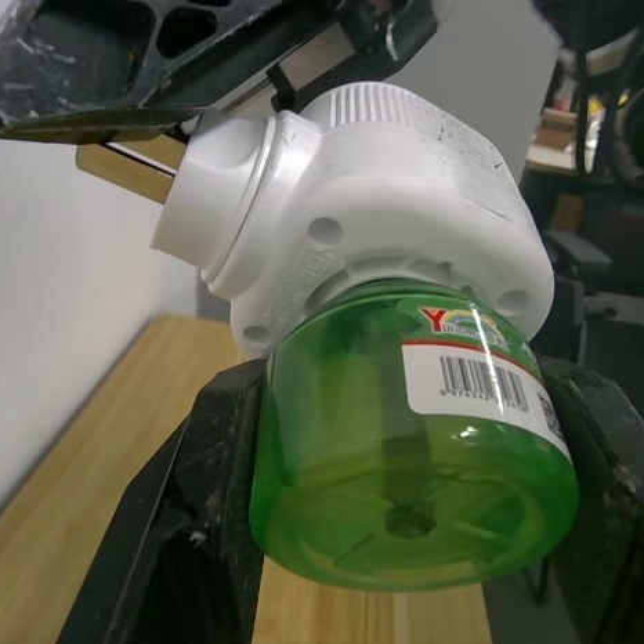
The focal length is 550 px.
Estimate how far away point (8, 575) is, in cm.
29.4
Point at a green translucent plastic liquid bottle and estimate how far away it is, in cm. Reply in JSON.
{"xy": [413, 466], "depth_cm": 6.0}
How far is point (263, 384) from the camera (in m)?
0.078
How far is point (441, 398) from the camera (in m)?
0.062
